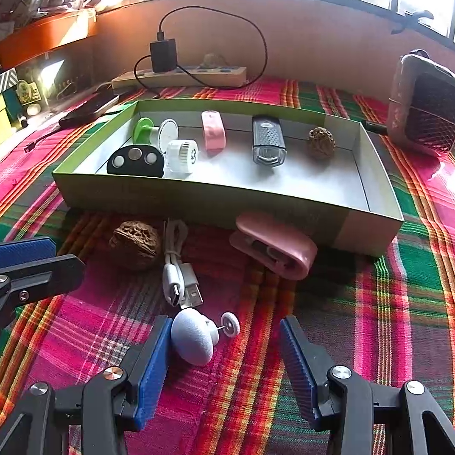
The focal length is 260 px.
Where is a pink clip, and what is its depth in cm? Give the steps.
Pixel: (275, 246)
Edge pixels: (236, 221), (311, 266)
Size in the image = sqrt((311 - 236)^2 + (266 - 221)^2) = 87 px
Actual size: about 4.6 cm
Depth = focal length * actual size / size in the image = 260 * 4.6 / 87 = 13.7 cm
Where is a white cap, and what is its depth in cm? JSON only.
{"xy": [182, 155], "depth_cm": 18.4}
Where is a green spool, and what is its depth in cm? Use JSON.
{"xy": [143, 130], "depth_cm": 20.9}
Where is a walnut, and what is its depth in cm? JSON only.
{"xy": [321, 141], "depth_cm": 20.3}
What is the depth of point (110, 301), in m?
0.137
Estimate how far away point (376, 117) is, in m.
0.336
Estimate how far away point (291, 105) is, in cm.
32.7
